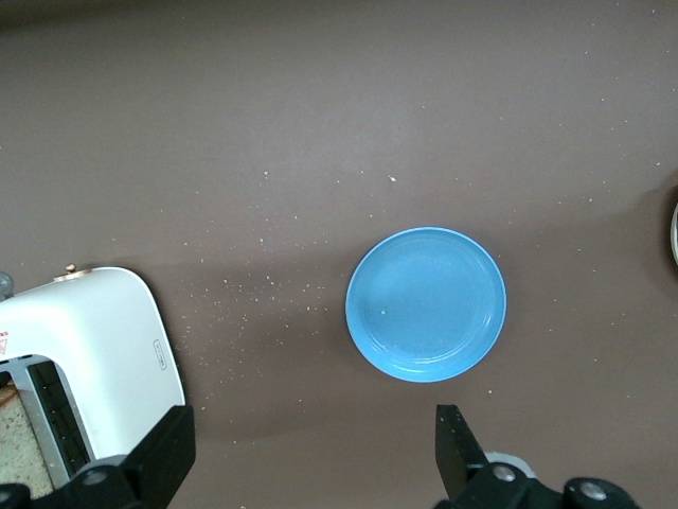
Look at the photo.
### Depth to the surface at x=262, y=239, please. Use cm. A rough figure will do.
51 centimeters

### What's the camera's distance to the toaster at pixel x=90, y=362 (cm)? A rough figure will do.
37 centimeters

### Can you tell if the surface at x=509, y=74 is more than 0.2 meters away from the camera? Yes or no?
yes

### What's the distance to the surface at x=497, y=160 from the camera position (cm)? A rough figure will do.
50 centimeters

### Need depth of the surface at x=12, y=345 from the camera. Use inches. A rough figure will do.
14 inches

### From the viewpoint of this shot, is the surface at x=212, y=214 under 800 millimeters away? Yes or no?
yes

